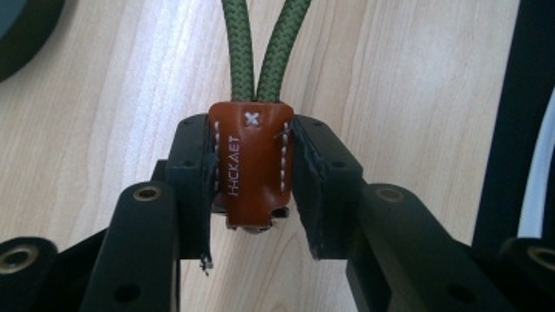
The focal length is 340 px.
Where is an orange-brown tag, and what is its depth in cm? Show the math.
Pixel: (249, 125)
Edge pixels: (251, 102), (251, 227)
Apparent size = 227 - 102 = 125 px
Real size ≈ 3.6 cm
Depth = focal length · real size / apparent size = 340 · 3.6 / 125 = 9.8 cm
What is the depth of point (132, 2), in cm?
20.1
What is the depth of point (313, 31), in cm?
20.2
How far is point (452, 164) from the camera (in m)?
0.20
